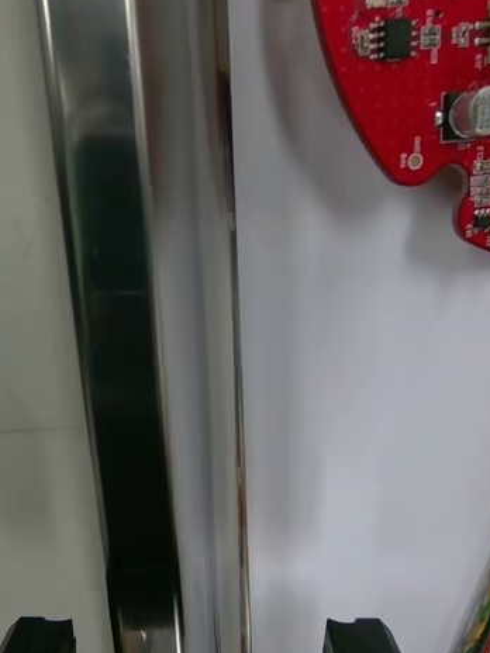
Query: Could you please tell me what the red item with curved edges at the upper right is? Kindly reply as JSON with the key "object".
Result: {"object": "circuit board"}
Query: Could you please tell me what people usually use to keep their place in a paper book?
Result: A bookmark.
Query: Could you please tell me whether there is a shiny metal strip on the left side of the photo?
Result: Yes, there is.
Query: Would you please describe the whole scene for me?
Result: A red printed circuit board with small electronic components is partly visible at the upper right, in front of a pale, smooth surface. A shiny metal strip with dark reflections runs down the left side, next to a pale panel. Two dark gripper tips show at the bottom edge.
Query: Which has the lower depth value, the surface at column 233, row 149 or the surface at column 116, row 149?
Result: The surface at column 116, row 149.
